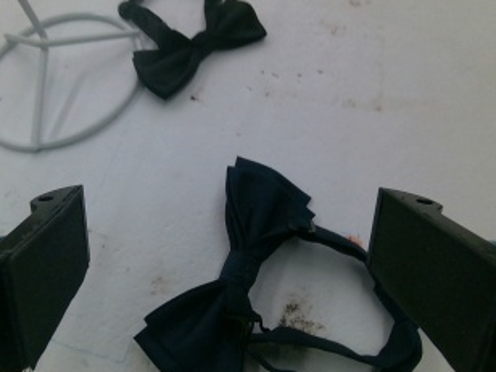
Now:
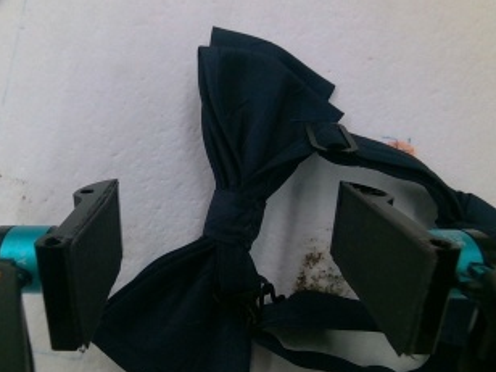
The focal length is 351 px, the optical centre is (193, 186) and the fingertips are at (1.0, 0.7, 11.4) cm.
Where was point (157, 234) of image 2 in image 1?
[188, 279]
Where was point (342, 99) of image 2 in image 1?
[315, 206]
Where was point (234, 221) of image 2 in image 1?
[239, 269]
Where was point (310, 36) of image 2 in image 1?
[297, 167]
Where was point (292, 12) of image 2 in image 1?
[287, 152]
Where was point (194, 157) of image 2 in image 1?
[218, 233]
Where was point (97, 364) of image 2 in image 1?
[134, 367]
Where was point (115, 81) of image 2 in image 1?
[173, 181]
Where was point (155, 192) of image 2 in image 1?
[190, 252]
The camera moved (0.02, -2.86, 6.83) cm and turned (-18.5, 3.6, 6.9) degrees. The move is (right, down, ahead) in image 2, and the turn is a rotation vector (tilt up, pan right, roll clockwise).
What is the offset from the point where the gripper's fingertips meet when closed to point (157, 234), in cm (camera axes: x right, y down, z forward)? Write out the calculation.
Same point in image 1: (188, 279)
Lens distortion: small
Corrected for the turn = (188, 279) rotated by (18.5, -3.6, -6.9) degrees = (170, 165)
Parallax in y = 165 - 234 = -69 px
Pixels from centre = 165 - 186 = -21 px
Depth = (focal length * move down - pixels from centre * move ahead) / parallax = (351 * (-2.86) - (-21) * 6.83) / (-69) = (-1003.86 - (-143.43)) / (-69) = -860.43 / (-69) = 12.5 cm
Right of the camera = (x - centre x) * depth / focal length = (157 - 193) * 12.5 / 351 = -1.3 cm
Down from the camera = (y - centre y) * depth / focal length = (234 - 186) * 12.5 / 351 = 1.7 cm
From the fingertips = (right, down, depth) - fingertips = (-1.3, 1.7, 12.5) - (1.0, 0.7, 11.4) = (-2.3, 1.0, 1.1) cm
Between the fingers? maybe
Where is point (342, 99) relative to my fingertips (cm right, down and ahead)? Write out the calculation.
Same point in image 1: (315, 206)
Lens distortion: small
Corrected for the turn = (315, 206) rotated by (18.5, -3.6, -6.9) degrees = (290, 77)
Parallax in x = 290 - 342 = -52 px
Pixels from centre = 290 - 193 = 97 px
Depth = (focal length * move right - pixels from centre * move ahead) / parallax = (351 * 0.02 - 97 * 6.83) / (-52) = (7.02 - 662.51) / (-52) = -655.49 / (-52) = 12.6 cm
Right of the camera = (x - centre x) * depth / focal length = (342 - 193) * 12.6 / 351 = 5.3 cm
Down from the camera = (y - centre y) * depth / focal length = (99 - 186) * 12.6 / 351 = -3.1 cm
From the fingertips = (right, down, depth) - fingertips = (5.3, -3.1, 12.6) - (1.0, 0.7, 11.4) = (4.3, -3.8, 1.2) cm
Between the fingers? no
